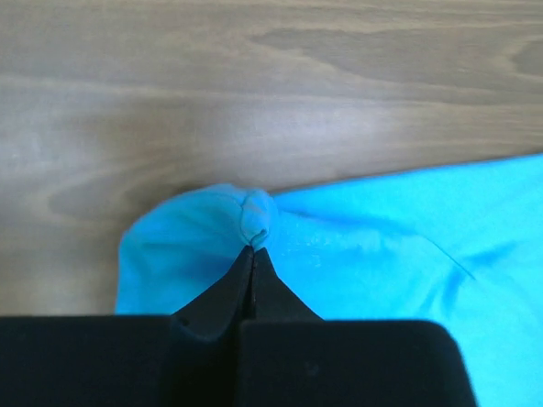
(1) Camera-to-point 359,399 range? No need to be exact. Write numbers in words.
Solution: Three centimetres
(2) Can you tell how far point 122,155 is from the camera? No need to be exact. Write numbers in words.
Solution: Seventeen centimetres
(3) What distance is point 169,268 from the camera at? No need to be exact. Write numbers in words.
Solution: Seventeen centimetres
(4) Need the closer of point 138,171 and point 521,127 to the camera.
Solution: Point 138,171
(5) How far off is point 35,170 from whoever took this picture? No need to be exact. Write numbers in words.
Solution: Sixteen centimetres
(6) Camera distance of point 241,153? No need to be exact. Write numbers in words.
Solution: Nineteen centimetres
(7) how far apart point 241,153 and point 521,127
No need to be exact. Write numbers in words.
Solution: Twenty-two centimetres
